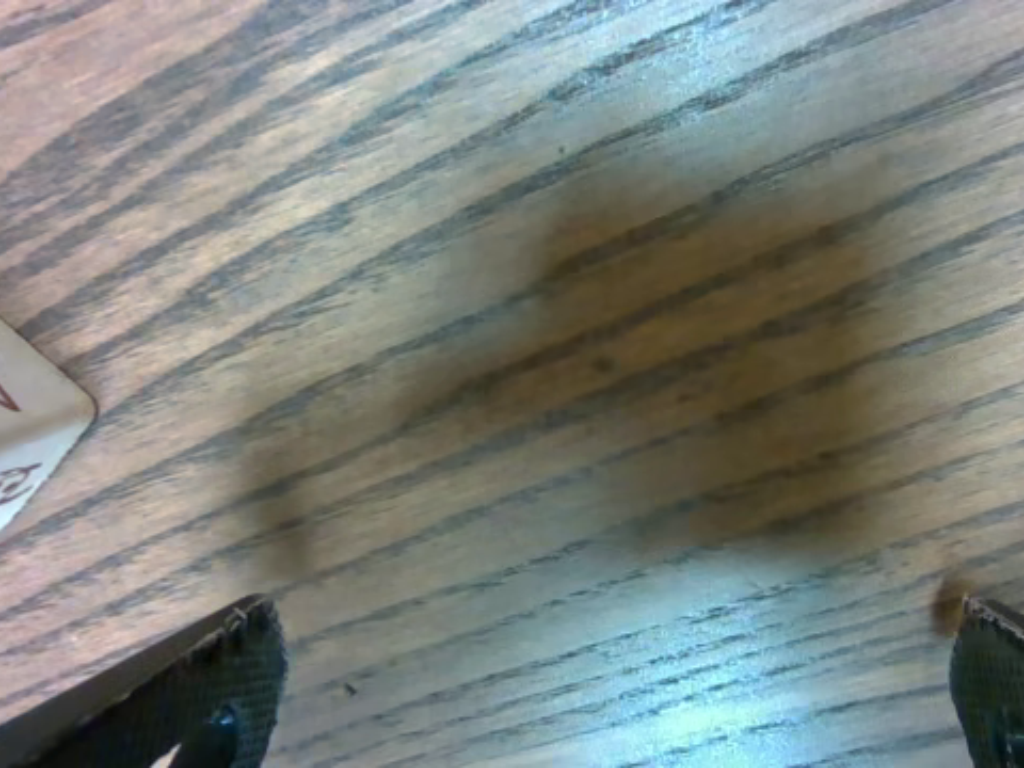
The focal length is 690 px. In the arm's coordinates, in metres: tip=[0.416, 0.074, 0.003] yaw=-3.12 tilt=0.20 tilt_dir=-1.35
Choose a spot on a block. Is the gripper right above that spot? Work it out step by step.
Block: pixel (16, 412)
Spot straight below the gripper: (616, 594)
Gap right in the image ~ -0.081 m
Gap up in the image ~ 0.029 m
Image right, in the arm's axes = (cos(yaw), sin(yaw)) = (cos(-3.12), sin(-3.12)) = (-1.000, -0.022)
Image up, in the arm's axes = (-sin(yaw), cos(yaw)) = (0.022, -1.000)
Move = gap right * image right + gap up * image up = -0.081 * (-1.000, -0.022) + 0.029 * (0.022, -1.000) = (0.082, -0.027) m
New position = tip + move = (0.416, 0.074) + (0.082, -0.027) = (0.498, 0.047) m
Distance to move = sqrt(0.082**2 + (-0.027)**2) = 0.086 m
Lined up (within 0.02 m)? 0.086 >= 0.02, so no
